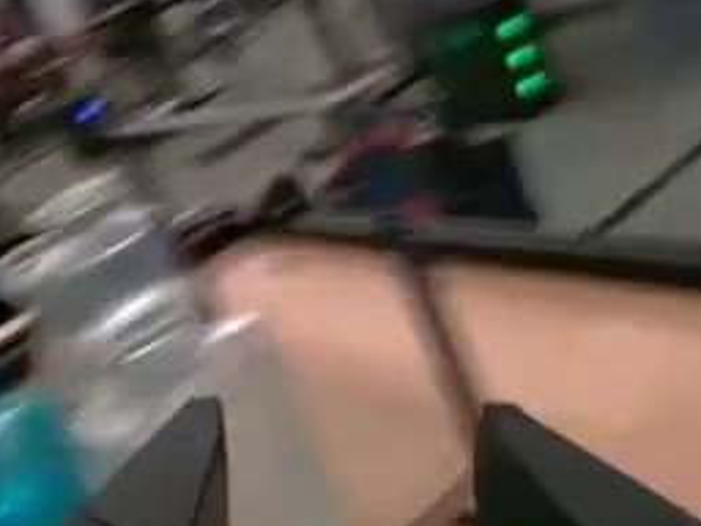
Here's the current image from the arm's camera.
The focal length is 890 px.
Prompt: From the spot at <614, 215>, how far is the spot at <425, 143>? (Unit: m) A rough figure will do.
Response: Around 1.00 meters.

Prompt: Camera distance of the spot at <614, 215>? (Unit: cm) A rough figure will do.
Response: Estimated at 272 centimeters.

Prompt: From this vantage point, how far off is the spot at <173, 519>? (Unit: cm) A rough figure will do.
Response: I'd say 7 centimeters.

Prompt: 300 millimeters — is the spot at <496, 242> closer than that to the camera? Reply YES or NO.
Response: NO

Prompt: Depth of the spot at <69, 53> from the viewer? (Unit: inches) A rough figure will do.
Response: 154 inches.

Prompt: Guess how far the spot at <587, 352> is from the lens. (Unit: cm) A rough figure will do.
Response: Around 43 centimeters.

